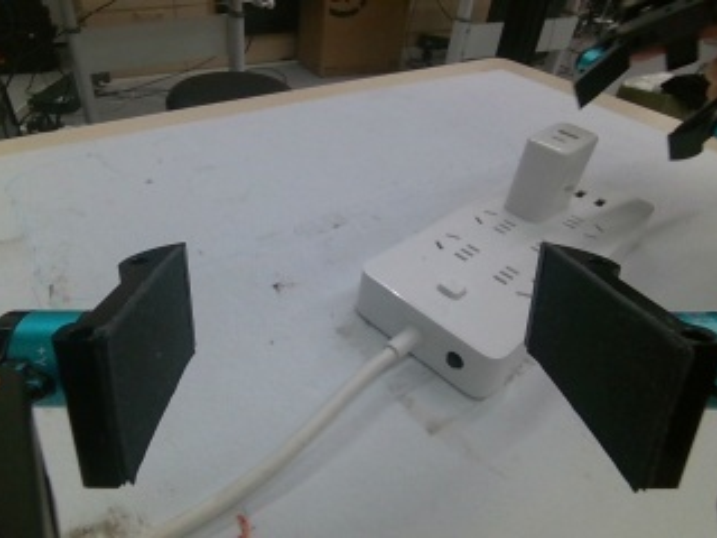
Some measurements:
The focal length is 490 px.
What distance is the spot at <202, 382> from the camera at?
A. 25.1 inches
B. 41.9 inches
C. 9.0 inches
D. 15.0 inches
C
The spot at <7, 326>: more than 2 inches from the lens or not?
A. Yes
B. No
A
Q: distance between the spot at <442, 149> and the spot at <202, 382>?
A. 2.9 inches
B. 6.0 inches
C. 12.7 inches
C
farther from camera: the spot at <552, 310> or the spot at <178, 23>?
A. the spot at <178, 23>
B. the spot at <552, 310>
A
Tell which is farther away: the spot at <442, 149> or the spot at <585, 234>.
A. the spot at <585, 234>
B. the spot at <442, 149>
B
